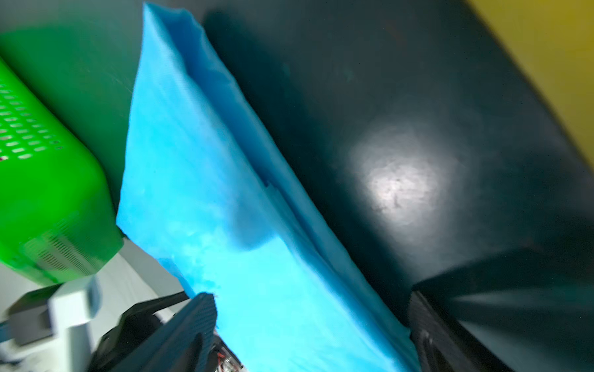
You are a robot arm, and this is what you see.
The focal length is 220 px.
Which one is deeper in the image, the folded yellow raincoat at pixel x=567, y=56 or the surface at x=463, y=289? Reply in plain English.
My answer is the surface at x=463, y=289.
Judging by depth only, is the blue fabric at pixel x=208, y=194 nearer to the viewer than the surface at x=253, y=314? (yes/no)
yes
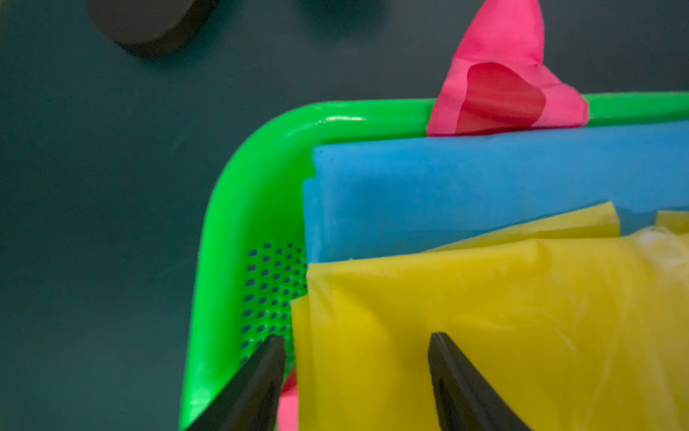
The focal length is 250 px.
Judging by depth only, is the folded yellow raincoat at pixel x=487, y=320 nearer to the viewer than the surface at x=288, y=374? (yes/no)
yes
